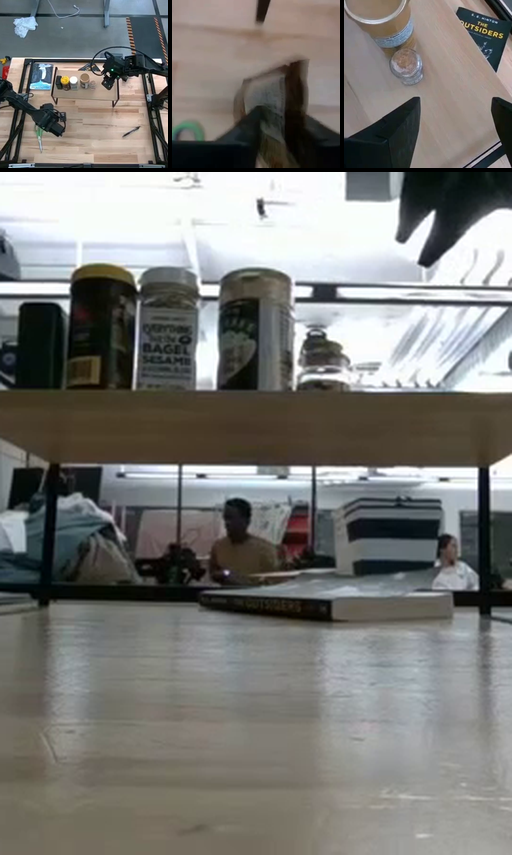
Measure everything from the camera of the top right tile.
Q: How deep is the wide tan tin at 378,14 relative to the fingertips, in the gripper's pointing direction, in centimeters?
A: 6.6
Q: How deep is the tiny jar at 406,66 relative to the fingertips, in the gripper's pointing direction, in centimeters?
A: 9.0
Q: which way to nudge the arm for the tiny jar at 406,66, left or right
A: left
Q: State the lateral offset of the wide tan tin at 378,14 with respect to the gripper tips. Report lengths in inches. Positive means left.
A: +2.7
